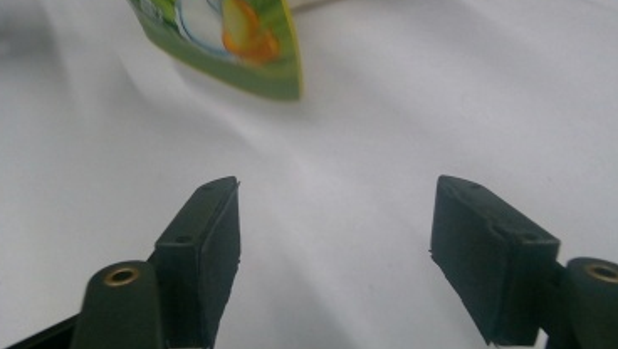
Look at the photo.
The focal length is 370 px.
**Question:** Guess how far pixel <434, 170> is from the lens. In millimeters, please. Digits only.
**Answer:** 193

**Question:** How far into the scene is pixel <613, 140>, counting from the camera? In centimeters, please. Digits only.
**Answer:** 20.6

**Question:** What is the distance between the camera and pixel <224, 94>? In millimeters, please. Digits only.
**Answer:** 234

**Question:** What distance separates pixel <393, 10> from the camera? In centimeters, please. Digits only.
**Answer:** 30.3

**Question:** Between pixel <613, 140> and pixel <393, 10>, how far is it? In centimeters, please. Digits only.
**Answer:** 18.3

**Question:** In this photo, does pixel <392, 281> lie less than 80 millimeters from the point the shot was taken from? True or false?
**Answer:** False.

